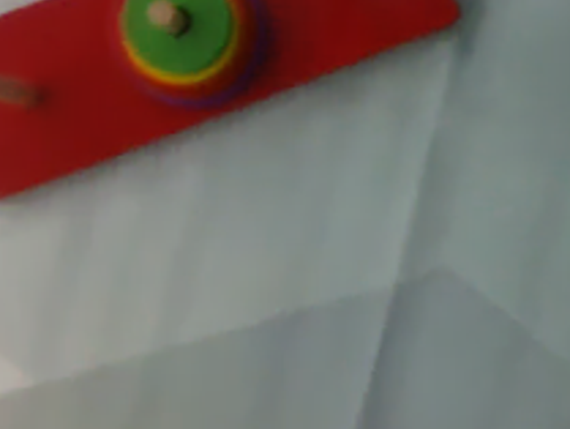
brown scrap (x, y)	Not in view
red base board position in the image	(x=189, y=36)
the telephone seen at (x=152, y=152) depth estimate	No telephone in this image
